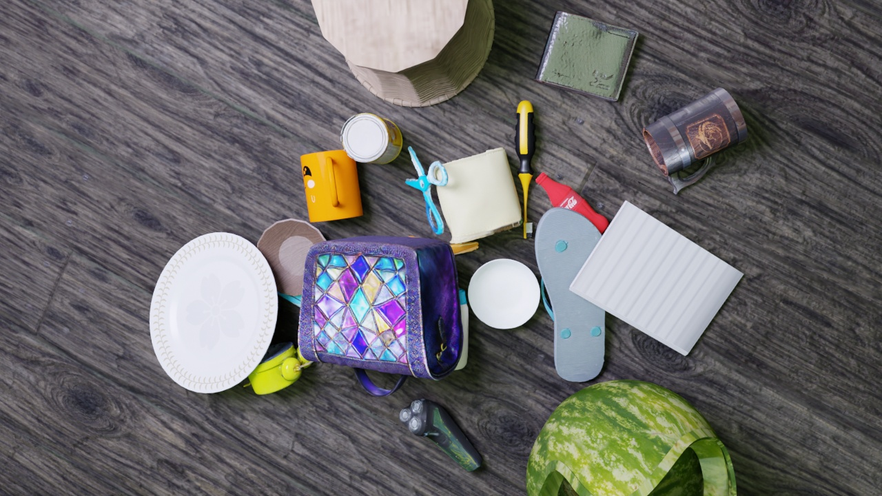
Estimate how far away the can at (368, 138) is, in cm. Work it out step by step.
Edge pixels: (340, 138), (402, 138)
Actual size across the line of sight ~ 8.7 cm
Size in pixels = 402 - 340 = 62 px
Focal length ~ 630 px
Depth = focal length * actual size / size in pixels = 630 * 8.7 / 62 = 88.4 cm
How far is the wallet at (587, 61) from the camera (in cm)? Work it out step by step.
Edge pixels: (545, 45), (628, 67)
Actual size across the line of sight ~ 11.9 cm
Size in pixels = sqrt((628 - 545)**2 + (67 - 45)**2) = 86 px
Depth = focal length * actual size / size in pixels = 630 * 11.9 / 86 = 87.2 cm
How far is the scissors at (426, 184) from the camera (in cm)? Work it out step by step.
Edge pixels: (408, 147), (441, 234)
Actual size across the line of sight ~ 13.1 cm
Size in pixels = sqrt((441 - 408)**2 + (234 - 147)**2) = 93 px
Depth = focal length * actual size / size in pixels = 630 * 13.1 / 93 = 88.7 cm
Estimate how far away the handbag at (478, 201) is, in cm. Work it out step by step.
Edge pixels: (467, 156), (488, 235)
Actual size across the line of sight ~ 11.6 cm
Size in pixels = sqrt((488 - 467)**2 + (235 - 156)**2) = 82 px
Depth = focal length * actual size / size in pixels = 630 * 11.6 / 82 = 89.1 cm
